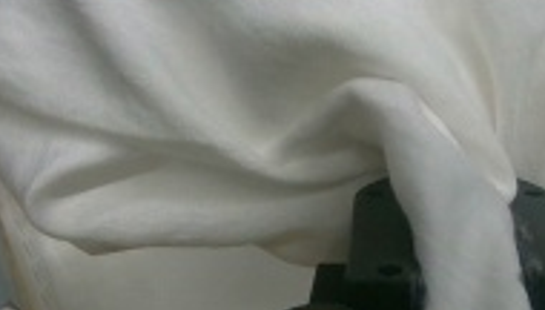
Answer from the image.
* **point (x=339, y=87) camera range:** 4.0 in
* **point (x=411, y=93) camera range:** 3.8 in
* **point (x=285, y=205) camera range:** 4.5 in
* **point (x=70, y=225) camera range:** 4.7 in
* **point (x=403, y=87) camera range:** 3.8 in
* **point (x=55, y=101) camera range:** 4.6 in
